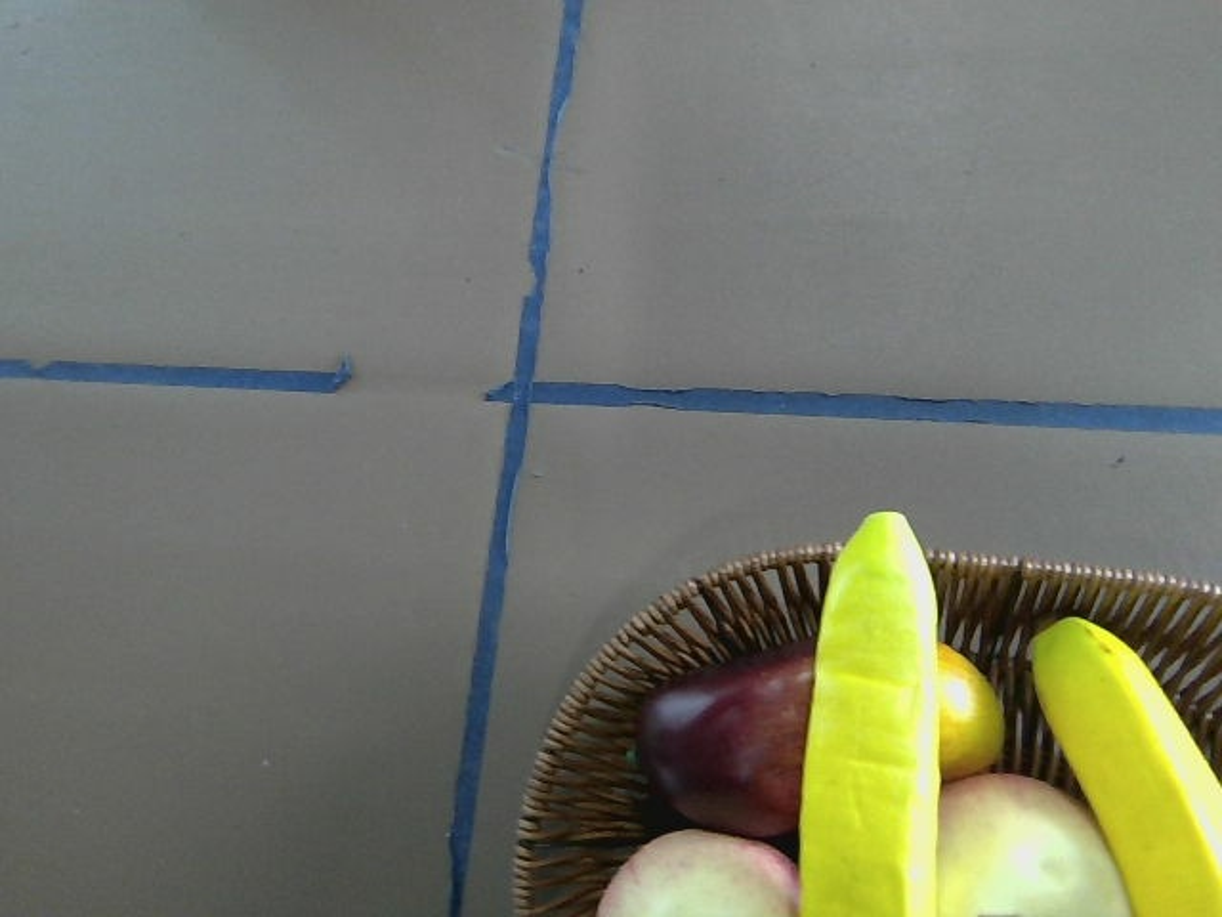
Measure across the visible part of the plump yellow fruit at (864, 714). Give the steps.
Real size ≈ 3.5 cm
Endpoints: (810, 714), (936, 714)
Apparent size = 936 - 810 = 126 px
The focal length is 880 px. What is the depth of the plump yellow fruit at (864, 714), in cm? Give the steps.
Depth = focal length * real size / apparent size = 880 * 3.5 / 126 = 24.4 cm
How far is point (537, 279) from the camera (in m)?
0.405
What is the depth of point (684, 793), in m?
0.297
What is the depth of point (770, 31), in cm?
40.3
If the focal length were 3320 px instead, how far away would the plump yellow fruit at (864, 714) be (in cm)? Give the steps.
Depth = focal length * real size / apparent size = 3320 * 3.5 / 126 = 92.2 cm
